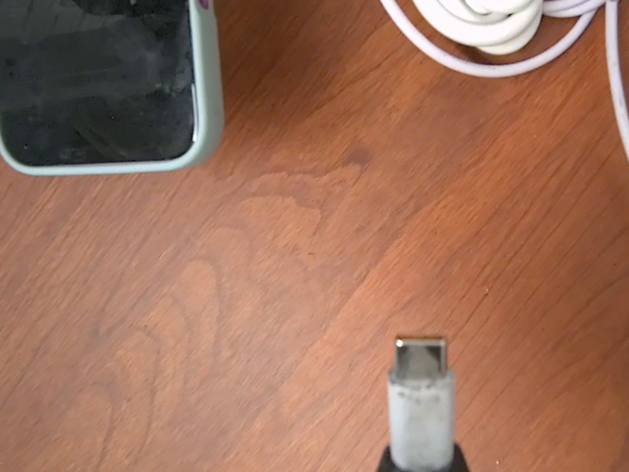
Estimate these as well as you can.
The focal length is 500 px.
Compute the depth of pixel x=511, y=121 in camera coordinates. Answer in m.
0.184 meters
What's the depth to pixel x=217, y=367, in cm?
21.7 centimeters
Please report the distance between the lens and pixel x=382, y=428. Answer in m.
0.198 meters
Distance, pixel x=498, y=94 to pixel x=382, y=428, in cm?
13.0 centimeters
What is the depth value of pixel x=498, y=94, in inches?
7.3 inches
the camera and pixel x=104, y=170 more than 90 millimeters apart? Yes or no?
yes
